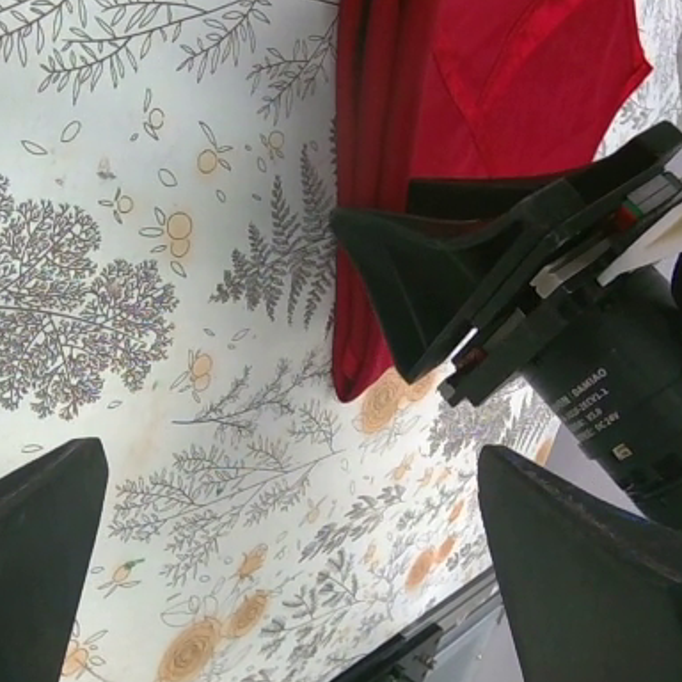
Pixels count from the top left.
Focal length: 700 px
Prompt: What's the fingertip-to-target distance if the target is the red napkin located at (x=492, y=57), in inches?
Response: 10.9 inches.

